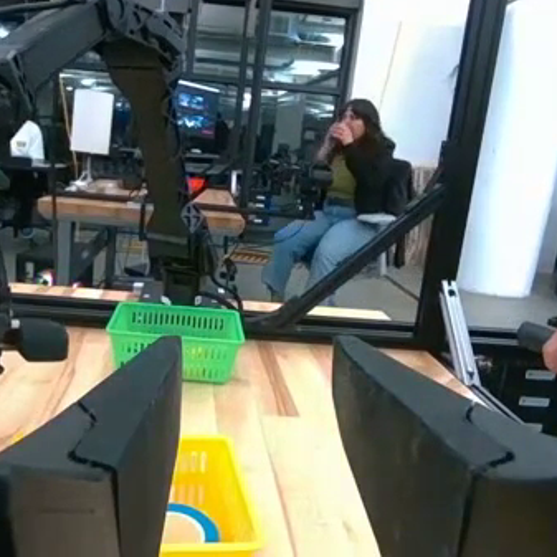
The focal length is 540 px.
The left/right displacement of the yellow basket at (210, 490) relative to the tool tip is 1.2 centimetres left.
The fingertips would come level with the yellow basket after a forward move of 21.0 centimetres.
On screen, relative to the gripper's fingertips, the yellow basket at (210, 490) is lower.
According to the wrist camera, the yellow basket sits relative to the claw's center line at 22.8 centimetres down.
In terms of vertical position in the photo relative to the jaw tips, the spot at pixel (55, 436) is further down.
